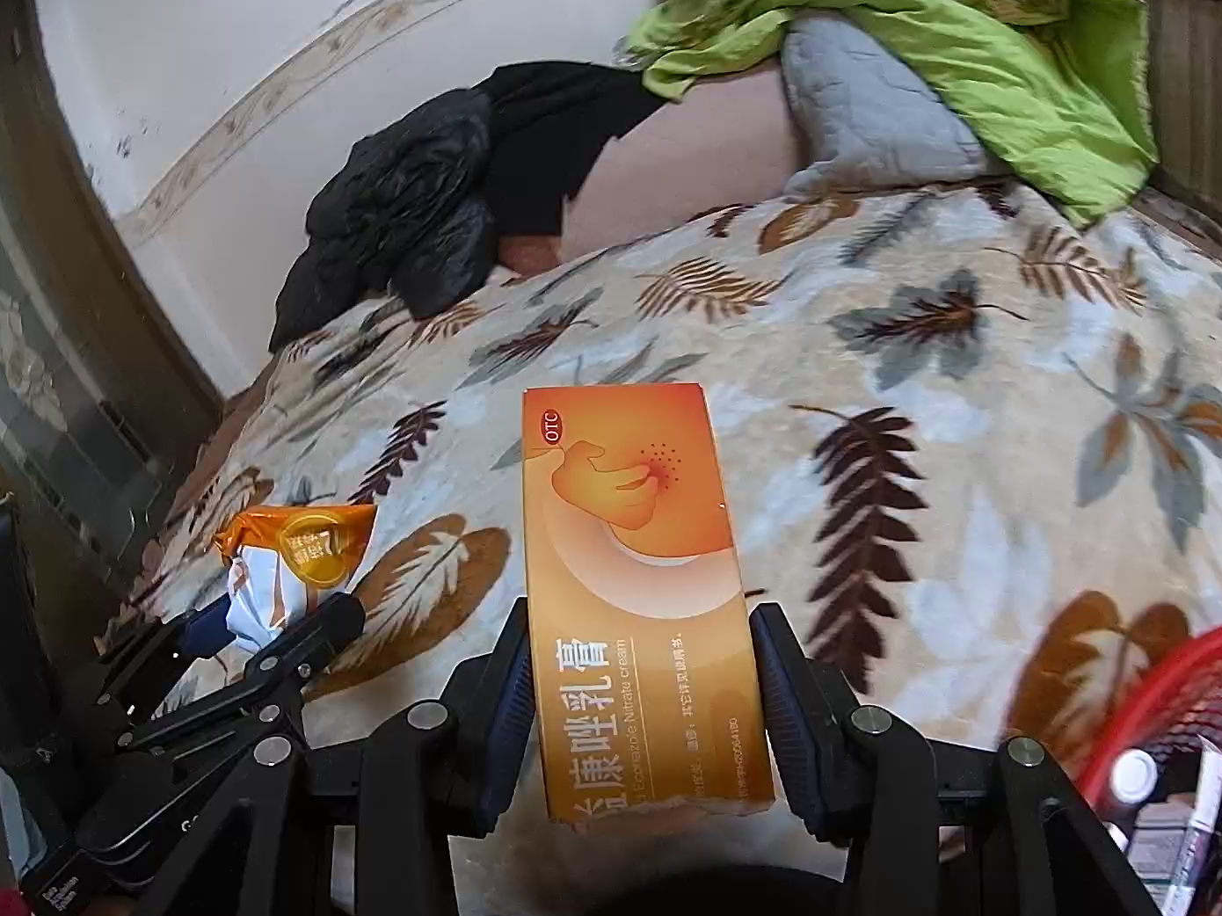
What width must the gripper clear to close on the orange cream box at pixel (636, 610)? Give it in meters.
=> Somewhere near 0.043 m.
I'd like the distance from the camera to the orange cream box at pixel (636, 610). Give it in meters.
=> Maybe 0.103 m.
